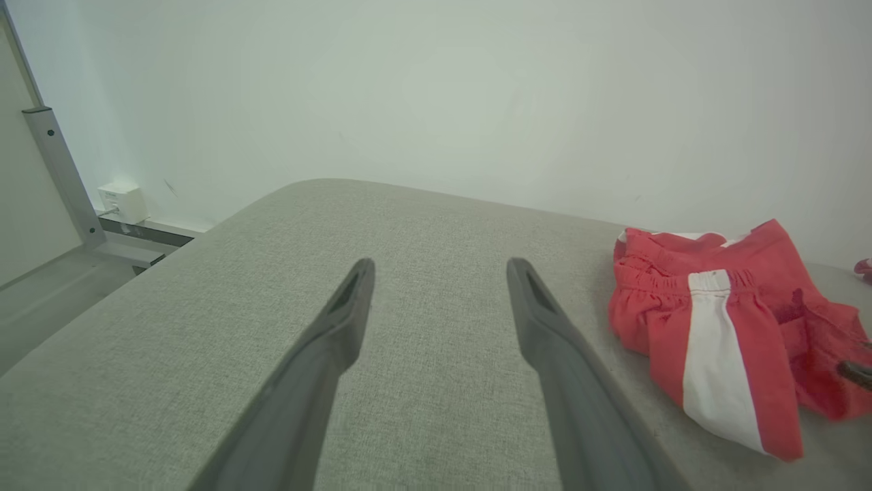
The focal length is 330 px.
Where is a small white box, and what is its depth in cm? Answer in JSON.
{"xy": [119, 195], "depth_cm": 78.9}
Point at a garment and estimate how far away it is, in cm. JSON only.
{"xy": [719, 307], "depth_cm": 20.7}
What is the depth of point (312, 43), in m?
0.583
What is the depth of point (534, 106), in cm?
57.3
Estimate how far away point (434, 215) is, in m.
0.419
